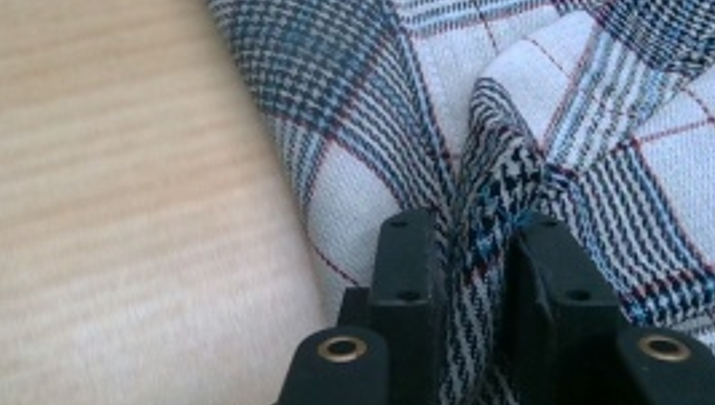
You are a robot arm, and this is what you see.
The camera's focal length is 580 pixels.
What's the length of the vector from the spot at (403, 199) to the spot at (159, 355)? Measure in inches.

~2.1 in

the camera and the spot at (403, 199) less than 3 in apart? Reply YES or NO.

NO

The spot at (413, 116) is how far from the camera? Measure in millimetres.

Roughly 115 mm from the viewpoint.

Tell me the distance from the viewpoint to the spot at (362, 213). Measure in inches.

Estimated at 3.9 in.

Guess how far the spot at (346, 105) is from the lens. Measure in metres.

About 0.111 m from the camera.

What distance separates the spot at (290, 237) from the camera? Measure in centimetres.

It's about 11.6 cm away.

